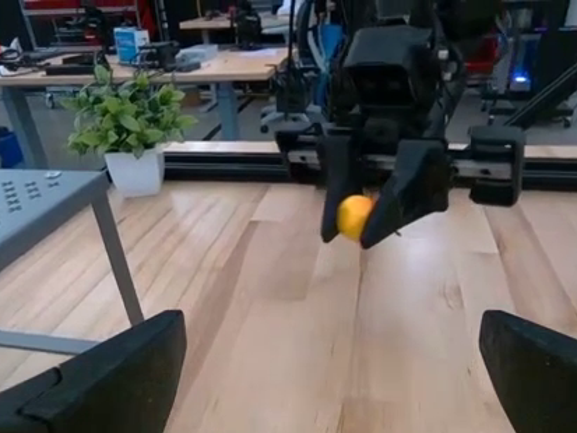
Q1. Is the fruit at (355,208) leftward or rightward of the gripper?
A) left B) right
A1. B

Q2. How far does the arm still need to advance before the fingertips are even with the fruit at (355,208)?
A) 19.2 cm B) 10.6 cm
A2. A

